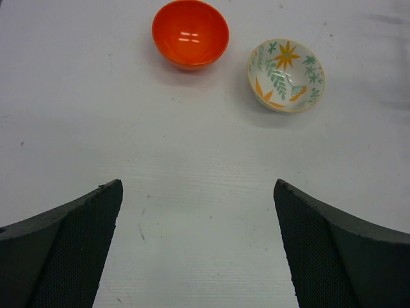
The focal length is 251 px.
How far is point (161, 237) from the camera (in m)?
0.342
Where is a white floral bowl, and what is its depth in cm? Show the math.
Position in the image: (285, 74)
Edges: (285, 39), (285, 111)
Span in pixels = 111 - 39 = 72 px
Physical span ≈ 11.0 cm
Depth = focal length * physical span / span in pixels = 251 * 11.0 / 72 = 38.3 cm
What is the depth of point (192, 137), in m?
0.382
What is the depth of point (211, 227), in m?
0.354
